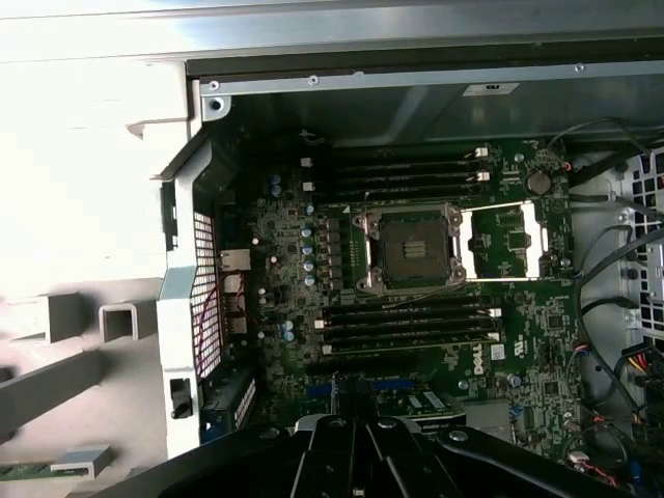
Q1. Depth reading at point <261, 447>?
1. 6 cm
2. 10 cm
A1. 2. 10 cm

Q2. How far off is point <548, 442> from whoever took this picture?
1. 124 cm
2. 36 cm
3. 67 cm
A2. 2. 36 cm

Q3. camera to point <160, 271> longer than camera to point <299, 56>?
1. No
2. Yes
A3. 2. Yes

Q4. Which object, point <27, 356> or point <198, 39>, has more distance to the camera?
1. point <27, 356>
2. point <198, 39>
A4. 1. point <27, 356>

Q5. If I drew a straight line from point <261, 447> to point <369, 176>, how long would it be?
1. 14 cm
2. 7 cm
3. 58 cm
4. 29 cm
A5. 4. 29 cm

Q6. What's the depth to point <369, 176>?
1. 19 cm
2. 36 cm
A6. 2. 36 cm

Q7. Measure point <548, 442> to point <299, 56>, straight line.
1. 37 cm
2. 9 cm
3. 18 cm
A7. 1. 37 cm

